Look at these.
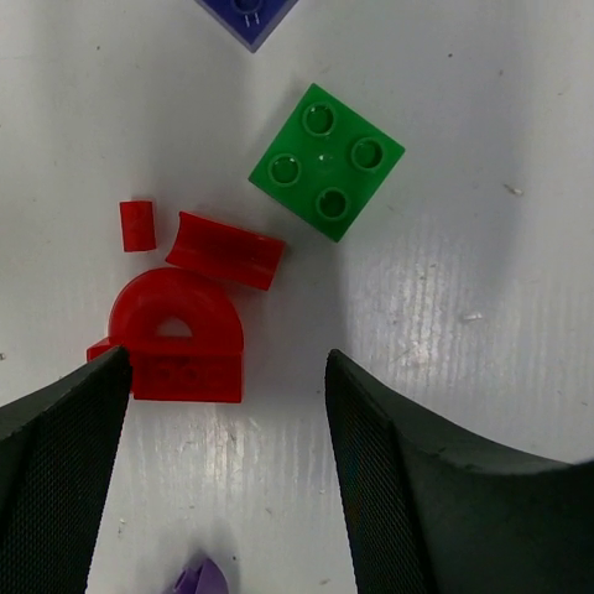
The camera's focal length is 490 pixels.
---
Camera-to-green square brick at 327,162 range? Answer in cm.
13.2cm
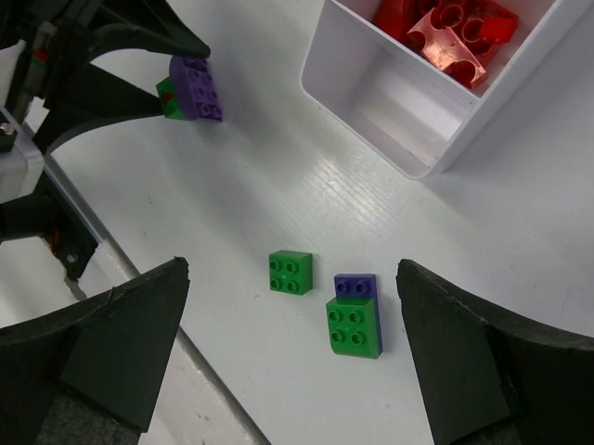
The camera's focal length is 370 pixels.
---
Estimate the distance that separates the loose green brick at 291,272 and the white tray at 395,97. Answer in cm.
15.4cm
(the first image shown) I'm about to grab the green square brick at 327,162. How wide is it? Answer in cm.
3.1cm
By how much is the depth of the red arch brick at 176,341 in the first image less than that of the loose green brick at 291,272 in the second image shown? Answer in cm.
14.1cm
